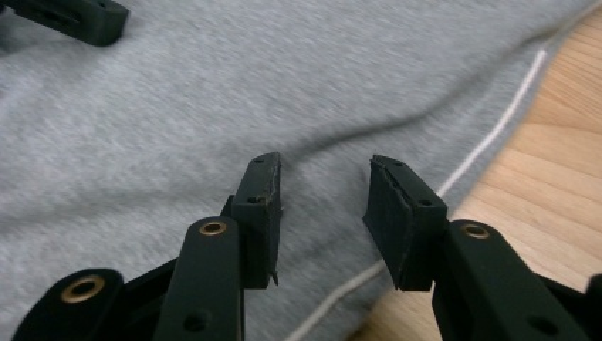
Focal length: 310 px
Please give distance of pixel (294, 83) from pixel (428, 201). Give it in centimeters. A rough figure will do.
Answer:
7 centimeters
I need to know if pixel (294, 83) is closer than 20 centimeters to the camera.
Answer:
yes
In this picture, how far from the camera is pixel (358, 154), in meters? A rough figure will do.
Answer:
0.10 meters
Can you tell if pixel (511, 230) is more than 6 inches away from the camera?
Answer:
no
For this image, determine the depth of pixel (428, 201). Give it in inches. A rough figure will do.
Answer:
3 inches
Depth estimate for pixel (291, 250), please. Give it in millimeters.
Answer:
91 millimeters
